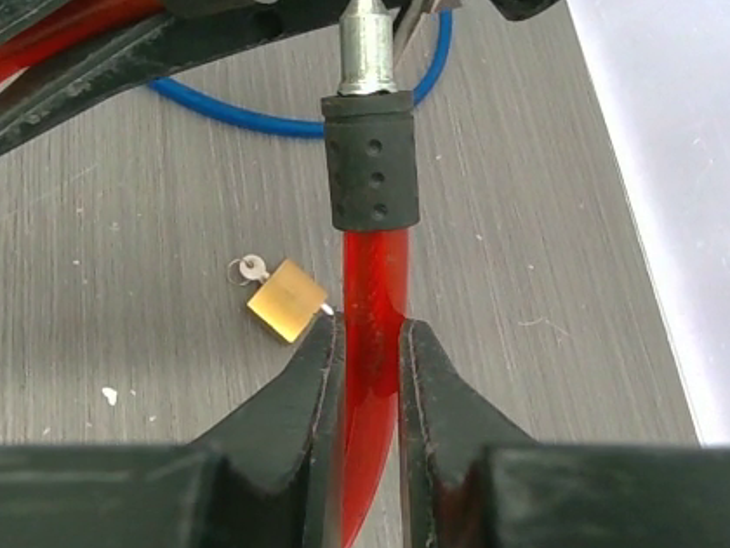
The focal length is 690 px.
Q: how far away is the spot at x=124, y=284 from the spot at x=240, y=242
[a] 17 cm
[b] 4 cm
[c] 8 cm
[d] 36 cm
A: c
Q: How much farther into the scene does the spot at x=124, y=284 lie than the spot at x=159, y=51?
[a] 19 cm
[b] 27 cm
A: b
Q: Estimate depth: the spot at x=676, y=272.
[a] 45 cm
[b] 67 cm
A: b
